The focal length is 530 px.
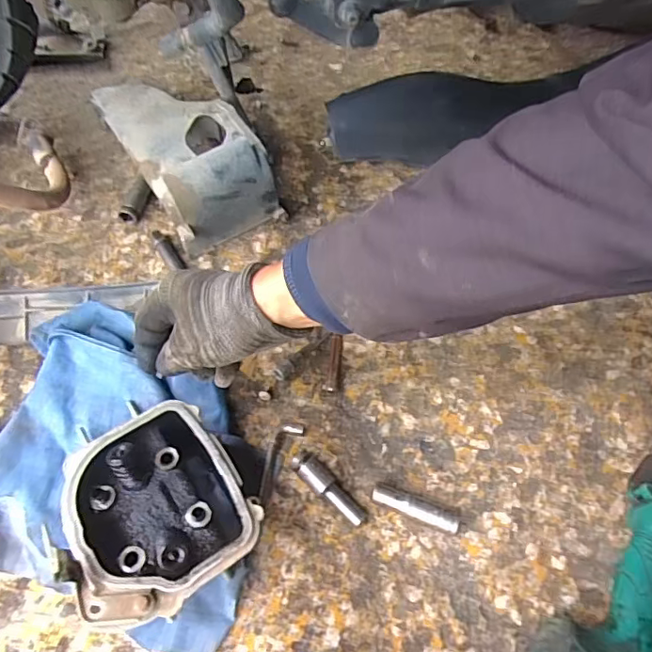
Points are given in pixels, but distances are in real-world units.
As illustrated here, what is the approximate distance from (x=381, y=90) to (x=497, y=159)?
462mm

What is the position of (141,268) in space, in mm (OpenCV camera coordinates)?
(-205, -64, 588)

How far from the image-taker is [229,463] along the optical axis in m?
0.412

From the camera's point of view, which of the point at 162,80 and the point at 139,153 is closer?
the point at 139,153

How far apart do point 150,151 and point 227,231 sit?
11.9cm

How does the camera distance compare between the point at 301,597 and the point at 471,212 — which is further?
the point at 301,597

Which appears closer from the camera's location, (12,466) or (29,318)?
(12,466)

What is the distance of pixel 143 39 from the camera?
822 mm

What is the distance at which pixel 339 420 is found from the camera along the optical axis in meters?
0.511

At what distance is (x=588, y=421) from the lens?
529 mm

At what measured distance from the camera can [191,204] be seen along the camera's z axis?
54.7cm

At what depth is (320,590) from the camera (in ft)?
1.415

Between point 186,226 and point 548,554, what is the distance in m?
0.465

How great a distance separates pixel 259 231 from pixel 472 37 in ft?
1.835

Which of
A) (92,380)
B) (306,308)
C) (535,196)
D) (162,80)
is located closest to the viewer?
(535,196)

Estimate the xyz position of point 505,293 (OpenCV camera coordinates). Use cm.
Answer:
(9.4, -1.7, 27.5)

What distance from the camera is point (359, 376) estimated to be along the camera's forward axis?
1.761ft

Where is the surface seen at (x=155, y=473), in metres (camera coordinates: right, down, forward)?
(-0.136, 0.118, 0.423)

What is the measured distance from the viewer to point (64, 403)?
1.574 feet

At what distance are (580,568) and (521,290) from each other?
31.5cm

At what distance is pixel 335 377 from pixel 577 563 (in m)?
0.267

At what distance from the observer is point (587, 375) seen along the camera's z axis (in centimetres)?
55.8

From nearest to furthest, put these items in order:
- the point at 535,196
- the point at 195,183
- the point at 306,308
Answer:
the point at 535,196 → the point at 306,308 → the point at 195,183
